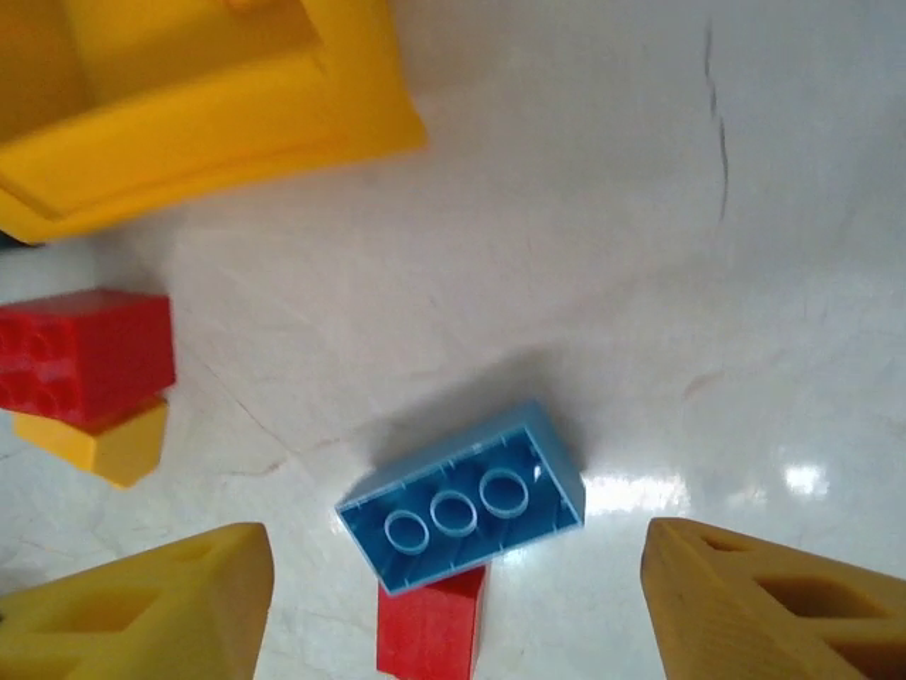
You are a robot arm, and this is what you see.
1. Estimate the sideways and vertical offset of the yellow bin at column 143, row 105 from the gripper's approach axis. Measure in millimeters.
68 millimeters left / 66 millimeters up
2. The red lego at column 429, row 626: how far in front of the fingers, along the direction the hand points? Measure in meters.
0.05 meters
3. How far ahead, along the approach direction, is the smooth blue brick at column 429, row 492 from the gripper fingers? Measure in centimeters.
6 centimeters
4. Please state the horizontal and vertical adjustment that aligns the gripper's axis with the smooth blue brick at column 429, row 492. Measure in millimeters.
7 millimeters left / 39 millimeters down
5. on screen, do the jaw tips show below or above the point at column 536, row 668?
Above
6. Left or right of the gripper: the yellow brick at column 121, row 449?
Left
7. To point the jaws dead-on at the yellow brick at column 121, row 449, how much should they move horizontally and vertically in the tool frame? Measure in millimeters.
109 millimeters left / 39 millimeters down
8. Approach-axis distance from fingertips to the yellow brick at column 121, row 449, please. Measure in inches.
3 inches
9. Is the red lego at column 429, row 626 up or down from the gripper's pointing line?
Down
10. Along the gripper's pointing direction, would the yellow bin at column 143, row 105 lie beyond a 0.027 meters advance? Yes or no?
Yes
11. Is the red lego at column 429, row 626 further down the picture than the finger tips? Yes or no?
Yes
